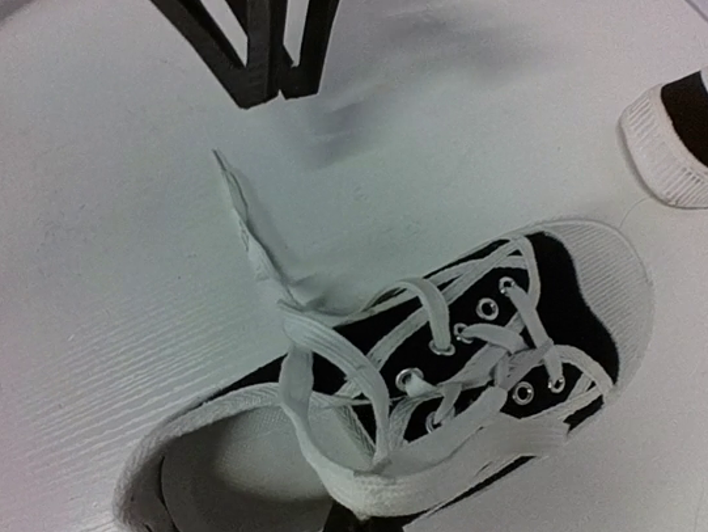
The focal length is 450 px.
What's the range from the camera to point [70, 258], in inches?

8.7

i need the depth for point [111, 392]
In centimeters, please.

19.6

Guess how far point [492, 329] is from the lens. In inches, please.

5.9

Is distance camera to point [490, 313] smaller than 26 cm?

Yes

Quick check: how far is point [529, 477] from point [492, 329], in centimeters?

9.1

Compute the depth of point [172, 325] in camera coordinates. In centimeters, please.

20.8

